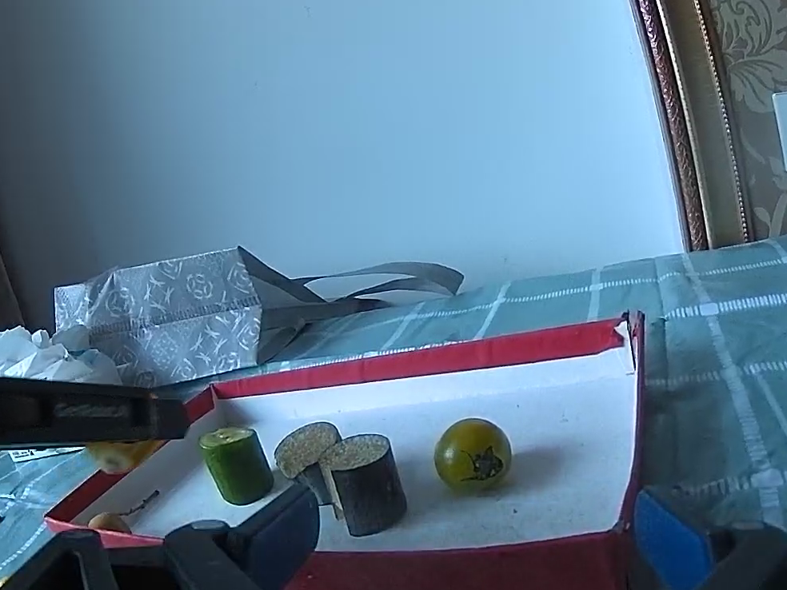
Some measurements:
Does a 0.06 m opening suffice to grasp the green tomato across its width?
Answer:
Yes.
